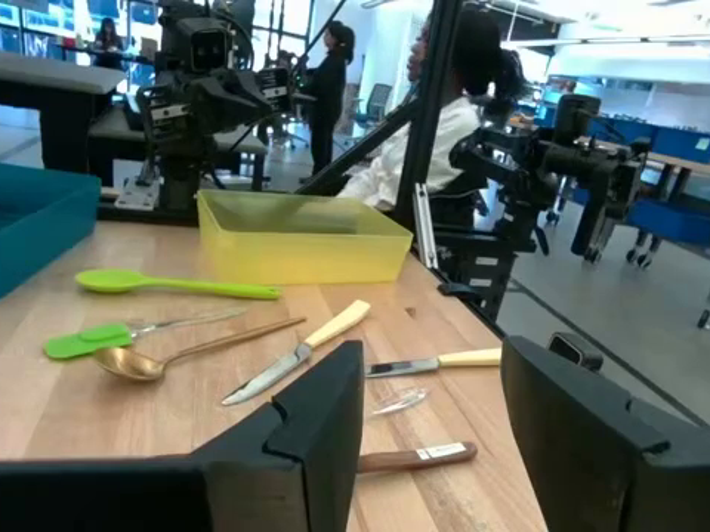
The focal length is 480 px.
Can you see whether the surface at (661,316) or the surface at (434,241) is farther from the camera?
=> The surface at (661,316)
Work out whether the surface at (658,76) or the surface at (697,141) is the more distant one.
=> The surface at (658,76)
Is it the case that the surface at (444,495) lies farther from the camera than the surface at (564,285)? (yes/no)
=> No
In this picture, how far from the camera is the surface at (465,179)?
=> 0.91 meters
